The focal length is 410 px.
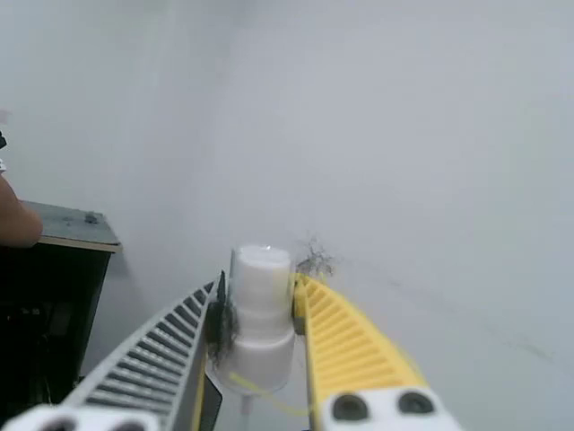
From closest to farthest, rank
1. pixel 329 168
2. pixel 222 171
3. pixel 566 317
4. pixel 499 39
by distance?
1. pixel 566 317
2. pixel 499 39
3. pixel 329 168
4. pixel 222 171

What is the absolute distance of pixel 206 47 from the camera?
113.4 centimetres

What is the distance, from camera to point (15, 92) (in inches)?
48.34

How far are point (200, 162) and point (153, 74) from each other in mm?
434

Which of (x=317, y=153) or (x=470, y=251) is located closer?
(x=470, y=251)

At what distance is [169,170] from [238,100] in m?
0.320

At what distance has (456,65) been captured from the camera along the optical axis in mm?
641

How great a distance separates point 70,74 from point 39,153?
27.0 cm

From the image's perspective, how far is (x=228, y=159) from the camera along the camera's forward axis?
3.294 ft

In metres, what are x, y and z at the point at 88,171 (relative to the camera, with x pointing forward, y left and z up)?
(1.369, 0.629, 0.125)

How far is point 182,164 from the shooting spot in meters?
1.140

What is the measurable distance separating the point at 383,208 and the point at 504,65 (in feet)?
0.899

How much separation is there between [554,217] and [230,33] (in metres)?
0.864

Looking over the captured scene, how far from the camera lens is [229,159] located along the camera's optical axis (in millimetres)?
1001

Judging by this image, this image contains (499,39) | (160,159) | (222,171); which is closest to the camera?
(499,39)

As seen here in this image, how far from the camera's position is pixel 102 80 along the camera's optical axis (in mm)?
1320

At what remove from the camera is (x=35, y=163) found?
1.298 m

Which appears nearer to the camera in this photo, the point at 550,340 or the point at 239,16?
the point at 550,340

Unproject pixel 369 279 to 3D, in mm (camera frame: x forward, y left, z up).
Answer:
(692, -158, -119)

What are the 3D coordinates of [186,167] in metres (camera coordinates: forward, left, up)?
(1.124, 0.247, 0.115)

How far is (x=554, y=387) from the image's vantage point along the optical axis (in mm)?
498

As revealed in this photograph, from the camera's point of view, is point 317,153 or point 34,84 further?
point 34,84

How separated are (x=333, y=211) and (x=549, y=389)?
412 millimetres
